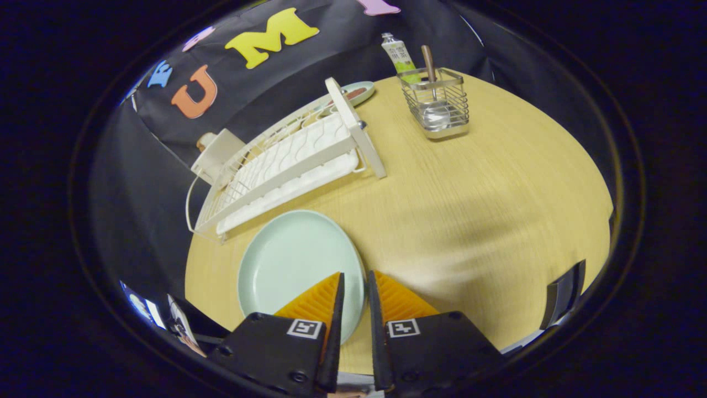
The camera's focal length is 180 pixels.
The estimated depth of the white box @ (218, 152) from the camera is 42.2 centimetres.
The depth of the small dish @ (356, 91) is 42.2 centimetres.
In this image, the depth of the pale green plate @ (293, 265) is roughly 19.8 centimetres.
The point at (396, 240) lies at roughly 16.7 centimetres from the camera.
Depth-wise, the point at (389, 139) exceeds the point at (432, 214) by 9.7 centimetres.
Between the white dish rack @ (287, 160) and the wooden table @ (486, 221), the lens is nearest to the wooden table.
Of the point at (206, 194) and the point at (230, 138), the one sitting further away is the point at (206, 194).
